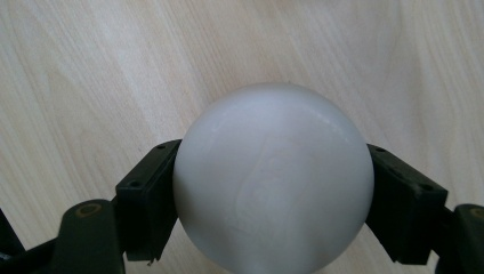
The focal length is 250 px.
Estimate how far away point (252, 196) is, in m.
0.069
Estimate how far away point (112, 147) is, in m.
0.146
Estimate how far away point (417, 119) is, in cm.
14.1
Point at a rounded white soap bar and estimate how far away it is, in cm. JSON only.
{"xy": [273, 177], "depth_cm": 6.8}
